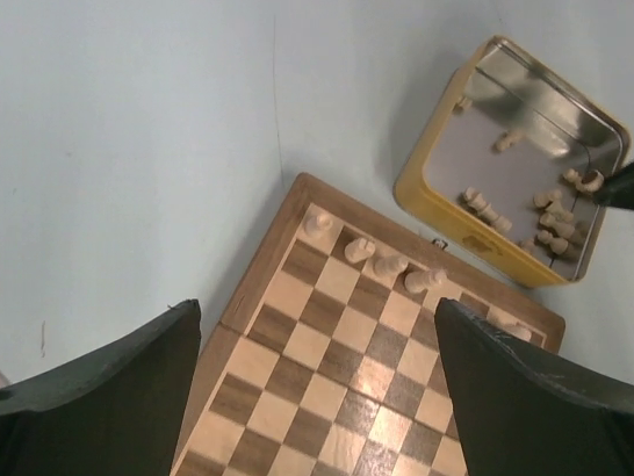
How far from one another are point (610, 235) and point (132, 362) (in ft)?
1.72

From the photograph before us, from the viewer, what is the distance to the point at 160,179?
0.38 m

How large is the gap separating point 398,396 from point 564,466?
313mm

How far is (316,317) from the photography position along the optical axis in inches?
14.22

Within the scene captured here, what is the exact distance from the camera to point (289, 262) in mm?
364

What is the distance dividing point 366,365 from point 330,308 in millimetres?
54

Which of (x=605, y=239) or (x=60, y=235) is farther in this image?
(x=605, y=239)

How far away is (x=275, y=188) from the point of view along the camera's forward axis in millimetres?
398

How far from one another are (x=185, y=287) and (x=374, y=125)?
0.748 feet

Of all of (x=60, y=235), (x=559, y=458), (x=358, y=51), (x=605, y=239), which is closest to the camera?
(x=559, y=458)

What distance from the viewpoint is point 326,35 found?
43.9 cm

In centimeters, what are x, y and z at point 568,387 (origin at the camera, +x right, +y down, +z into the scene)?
(4.2, 2.5, 7.4)

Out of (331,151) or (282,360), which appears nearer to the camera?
(282,360)

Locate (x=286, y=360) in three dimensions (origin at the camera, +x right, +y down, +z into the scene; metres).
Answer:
(-0.024, 0.095, 0.349)

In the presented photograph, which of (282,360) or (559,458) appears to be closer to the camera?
(559,458)

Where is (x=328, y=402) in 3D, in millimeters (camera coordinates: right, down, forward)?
(9, 128, 351)

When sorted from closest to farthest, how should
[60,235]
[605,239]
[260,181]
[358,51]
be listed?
[60,235], [260,181], [358,51], [605,239]

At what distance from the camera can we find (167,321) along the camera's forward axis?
122 millimetres

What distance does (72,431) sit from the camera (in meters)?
0.07

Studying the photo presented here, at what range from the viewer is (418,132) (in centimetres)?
44.4

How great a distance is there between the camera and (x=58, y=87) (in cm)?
36.9

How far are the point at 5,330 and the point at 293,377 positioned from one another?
0.21 metres

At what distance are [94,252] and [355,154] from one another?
238 mm
